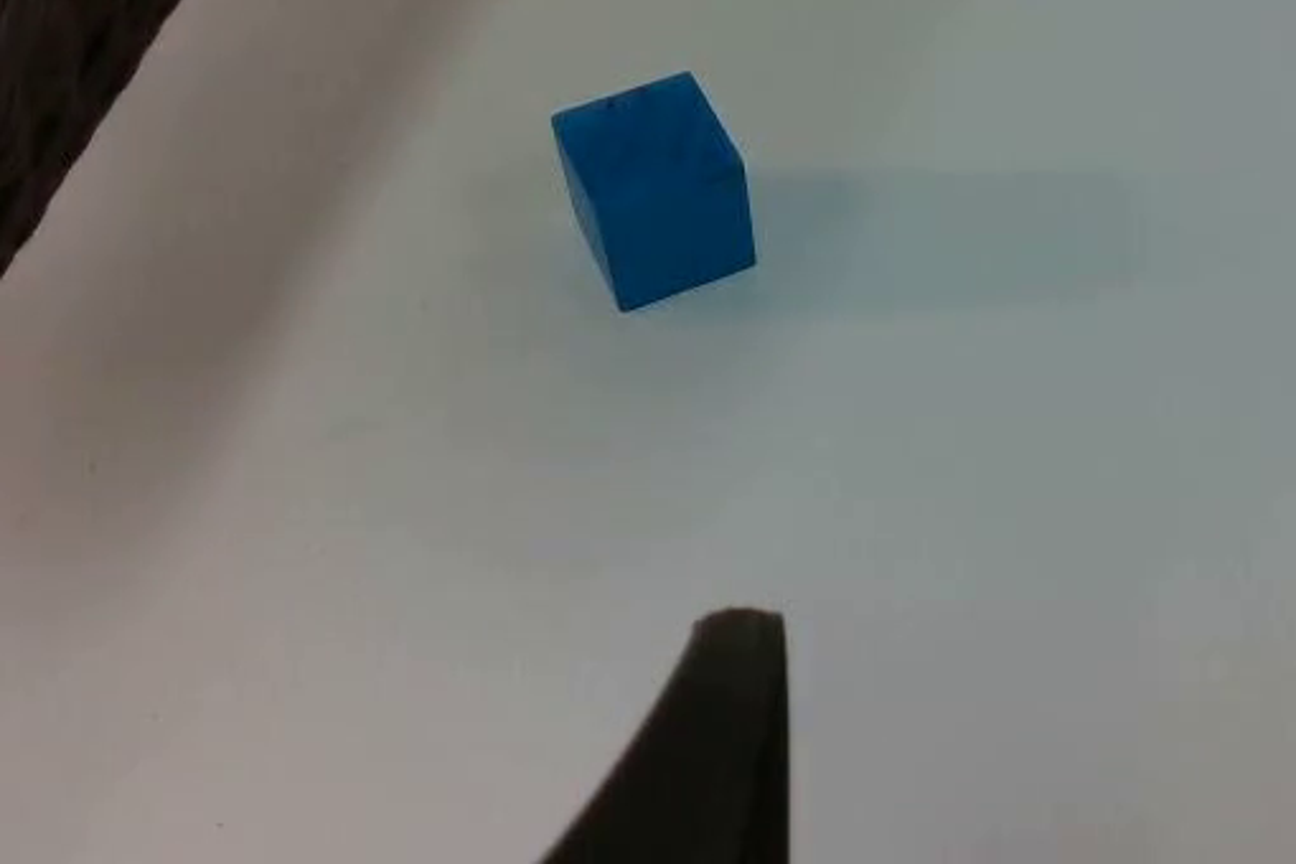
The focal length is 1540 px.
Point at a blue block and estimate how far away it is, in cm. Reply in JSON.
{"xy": [651, 163], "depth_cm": 48.2}
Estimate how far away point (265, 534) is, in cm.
46.1
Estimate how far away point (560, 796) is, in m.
0.403
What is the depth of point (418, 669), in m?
0.429
